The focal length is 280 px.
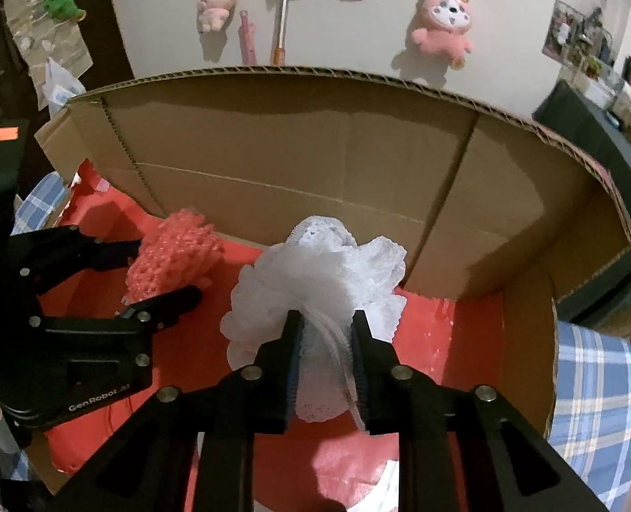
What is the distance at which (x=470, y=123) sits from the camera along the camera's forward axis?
0.081 metres

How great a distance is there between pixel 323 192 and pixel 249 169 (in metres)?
0.042

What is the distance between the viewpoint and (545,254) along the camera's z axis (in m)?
0.109

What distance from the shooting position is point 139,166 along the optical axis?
171 millimetres

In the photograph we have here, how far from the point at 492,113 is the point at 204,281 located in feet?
0.583

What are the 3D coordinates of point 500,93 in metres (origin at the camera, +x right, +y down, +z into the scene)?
(0.612, -0.539, 0.653)

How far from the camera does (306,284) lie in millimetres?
128

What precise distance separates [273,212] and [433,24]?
775 mm

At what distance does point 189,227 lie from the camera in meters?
0.162

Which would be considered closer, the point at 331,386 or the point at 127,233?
the point at 331,386

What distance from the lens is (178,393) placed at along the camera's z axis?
0.066 m

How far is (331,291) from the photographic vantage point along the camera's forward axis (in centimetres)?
12.5

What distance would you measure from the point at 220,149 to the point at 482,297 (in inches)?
7.48

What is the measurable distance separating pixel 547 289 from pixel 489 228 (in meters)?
0.047

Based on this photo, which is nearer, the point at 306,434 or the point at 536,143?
the point at 536,143

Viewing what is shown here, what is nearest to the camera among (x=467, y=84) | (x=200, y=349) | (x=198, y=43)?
(x=200, y=349)

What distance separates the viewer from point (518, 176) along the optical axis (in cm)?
8.8

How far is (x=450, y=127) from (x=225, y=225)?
0.550 feet

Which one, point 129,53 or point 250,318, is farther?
point 129,53

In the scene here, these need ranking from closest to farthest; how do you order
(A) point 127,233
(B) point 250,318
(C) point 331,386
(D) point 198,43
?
(C) point 331,386
(B) point 250,318
(A) point 127,233
(D) point 198,43

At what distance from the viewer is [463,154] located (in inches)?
3.63

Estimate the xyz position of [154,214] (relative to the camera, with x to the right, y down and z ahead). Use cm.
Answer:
(-15.2, -3.8, 22.8)

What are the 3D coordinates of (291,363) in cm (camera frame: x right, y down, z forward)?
(-0.8, 3.5, 8.6)
